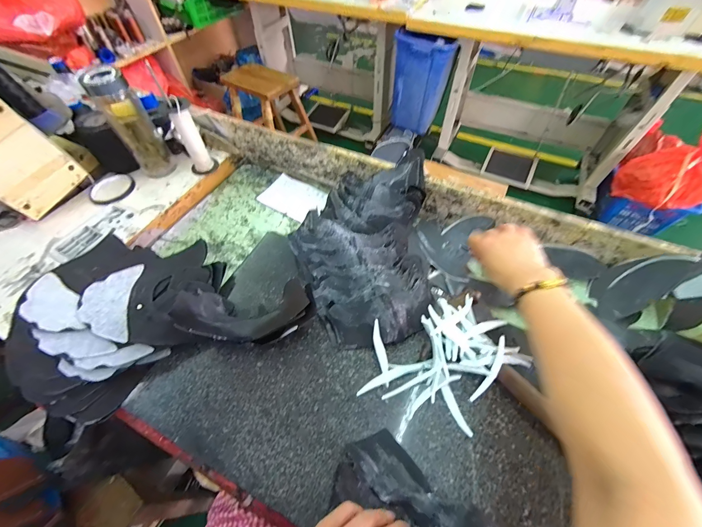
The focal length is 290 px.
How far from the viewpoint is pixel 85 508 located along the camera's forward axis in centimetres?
58.0

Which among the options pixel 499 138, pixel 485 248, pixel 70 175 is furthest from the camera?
pixel 499 138

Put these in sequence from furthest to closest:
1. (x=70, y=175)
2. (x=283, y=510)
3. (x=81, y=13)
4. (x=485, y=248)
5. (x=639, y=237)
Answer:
(x=81, y=13) > (x=70, y=175) > (x=639, y=237) > (x=485, y=248) > (x=283, y=510)

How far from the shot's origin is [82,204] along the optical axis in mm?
620

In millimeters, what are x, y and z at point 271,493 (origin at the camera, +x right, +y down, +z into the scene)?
(-90, 261, 334)

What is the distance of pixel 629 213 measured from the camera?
4.714ft

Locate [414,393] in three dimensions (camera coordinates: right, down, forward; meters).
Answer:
(0.082, 0.170, 0.385)

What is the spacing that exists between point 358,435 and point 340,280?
21.3 centimetres

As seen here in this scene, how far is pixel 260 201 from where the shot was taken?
25.71 inches

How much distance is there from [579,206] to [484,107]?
0.787m

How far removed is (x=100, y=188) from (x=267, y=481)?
0.683 meters

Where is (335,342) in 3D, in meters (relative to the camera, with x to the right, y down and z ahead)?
(-0.022, 0.116, 0.432)

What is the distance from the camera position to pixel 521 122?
5.645ft

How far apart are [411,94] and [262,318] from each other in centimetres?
144.3

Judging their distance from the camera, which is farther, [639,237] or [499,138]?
[499,138]

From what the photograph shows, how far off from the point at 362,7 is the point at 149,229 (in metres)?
1.432

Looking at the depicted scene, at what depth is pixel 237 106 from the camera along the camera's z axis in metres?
1.625

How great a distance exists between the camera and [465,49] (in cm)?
135.8

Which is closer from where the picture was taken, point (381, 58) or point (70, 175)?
point (70, 175)

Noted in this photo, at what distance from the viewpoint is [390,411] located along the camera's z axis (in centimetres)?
37.8

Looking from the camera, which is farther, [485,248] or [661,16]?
[661,16]

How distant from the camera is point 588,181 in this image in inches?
58.78

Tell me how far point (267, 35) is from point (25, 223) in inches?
72.01
